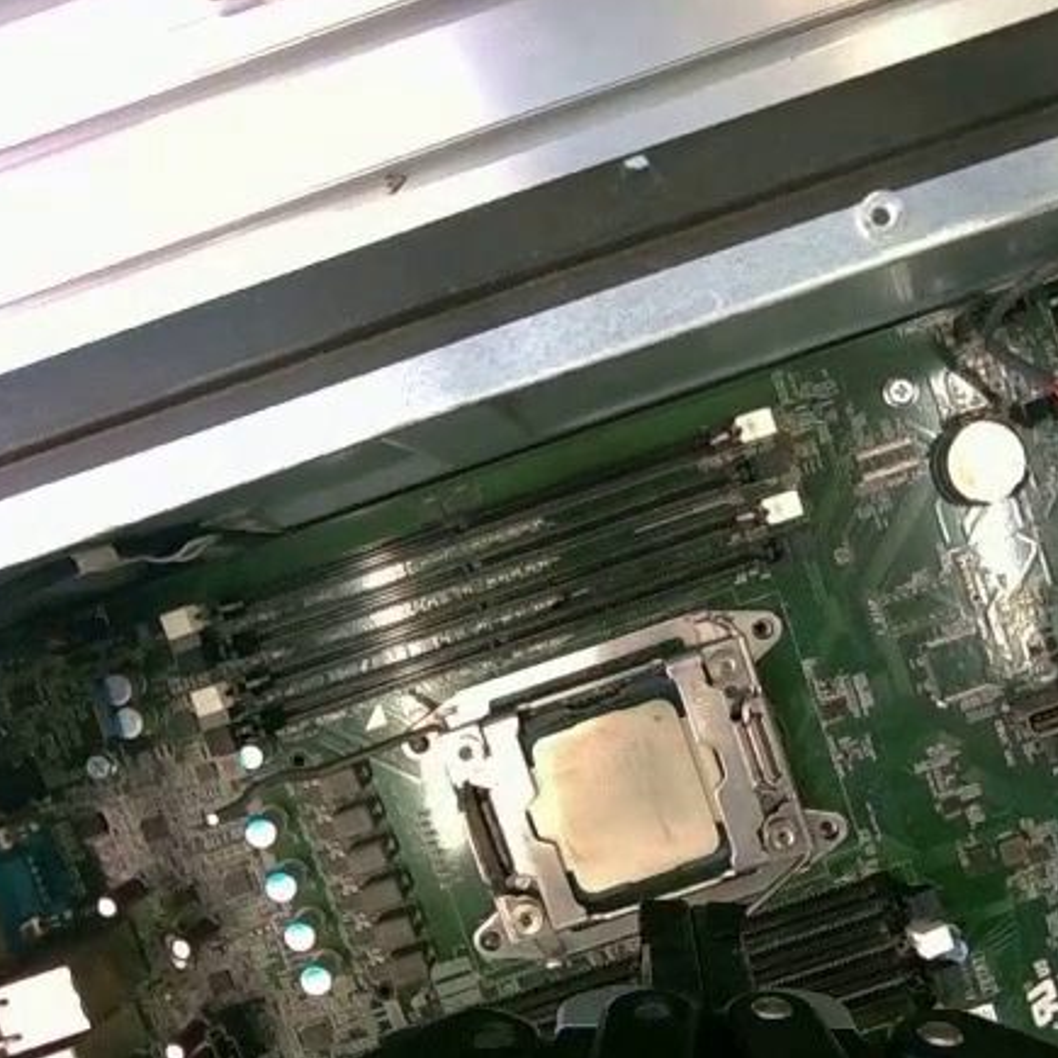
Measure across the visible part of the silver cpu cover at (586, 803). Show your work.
Actual span ≈ 8.4 cm
Endpoints: (470, 843), (777, 740)
Span in pixels = sqrt((777 - 470)^2 + (843 - 740)^2) = 324 px
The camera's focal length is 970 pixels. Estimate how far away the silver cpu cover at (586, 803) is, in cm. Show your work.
Distance from the camera = focal length * actual span / span in pixels = 970 * 8.4 / 324 = 25.1 cm
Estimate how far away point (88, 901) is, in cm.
25.4
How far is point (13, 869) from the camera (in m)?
0.245
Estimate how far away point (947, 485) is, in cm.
24.6
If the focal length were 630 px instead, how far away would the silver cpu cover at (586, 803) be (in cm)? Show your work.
Distance from the camera = focal length * actual span / span in pixels = 630 * 8.4 / 324 = 16.3 cm
